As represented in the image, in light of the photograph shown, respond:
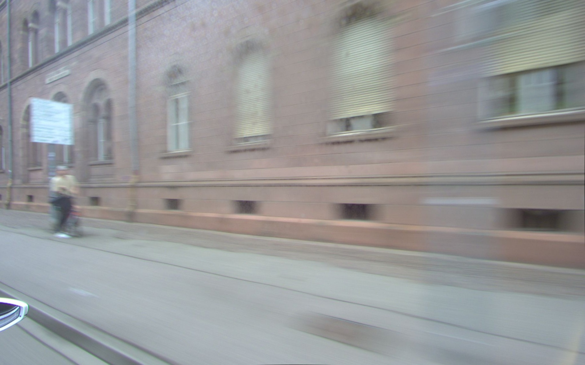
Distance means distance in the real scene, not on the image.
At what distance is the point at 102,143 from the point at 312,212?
11.6m

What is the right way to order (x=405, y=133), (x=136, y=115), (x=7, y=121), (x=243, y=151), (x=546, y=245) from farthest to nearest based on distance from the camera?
(x=7, y=121), (x=136, y=115), (x=243, y=151), (x=405, y=133), (x=546, y=245)

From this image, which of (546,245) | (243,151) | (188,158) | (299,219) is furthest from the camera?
(188,158)

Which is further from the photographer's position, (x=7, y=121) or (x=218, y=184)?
(x=7, y=121)

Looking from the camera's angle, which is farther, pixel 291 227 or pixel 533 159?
pixel 291 227

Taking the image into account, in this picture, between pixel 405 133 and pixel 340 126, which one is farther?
pixel 340 126

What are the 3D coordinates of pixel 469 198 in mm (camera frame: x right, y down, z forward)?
(1296, 76, 2189)

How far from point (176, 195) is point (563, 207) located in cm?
946

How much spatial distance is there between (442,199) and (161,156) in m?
8.80

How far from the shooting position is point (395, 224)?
19.8 ft

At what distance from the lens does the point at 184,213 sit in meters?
9.37

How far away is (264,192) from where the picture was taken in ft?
25.5

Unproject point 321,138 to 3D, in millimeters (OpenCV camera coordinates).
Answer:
(670, -1118, 6999)

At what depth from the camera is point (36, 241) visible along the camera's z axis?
7.25 metres

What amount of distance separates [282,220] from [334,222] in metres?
1.37

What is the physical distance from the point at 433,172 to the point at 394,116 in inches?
53.1

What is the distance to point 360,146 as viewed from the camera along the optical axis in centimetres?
653

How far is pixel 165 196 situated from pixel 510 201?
9.34 m

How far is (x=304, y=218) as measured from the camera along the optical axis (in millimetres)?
7138

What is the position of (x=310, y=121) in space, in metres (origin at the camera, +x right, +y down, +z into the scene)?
(0.42, -1.54, 7.18)

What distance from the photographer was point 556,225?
501cm

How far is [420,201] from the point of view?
5785 millimetres

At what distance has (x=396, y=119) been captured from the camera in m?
6.13
